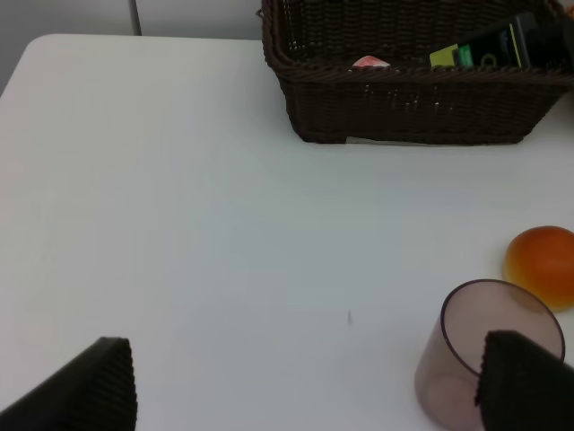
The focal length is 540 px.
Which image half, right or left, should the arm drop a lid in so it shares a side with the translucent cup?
Right

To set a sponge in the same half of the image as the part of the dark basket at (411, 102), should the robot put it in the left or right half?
Right

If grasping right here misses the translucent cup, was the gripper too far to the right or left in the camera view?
Left

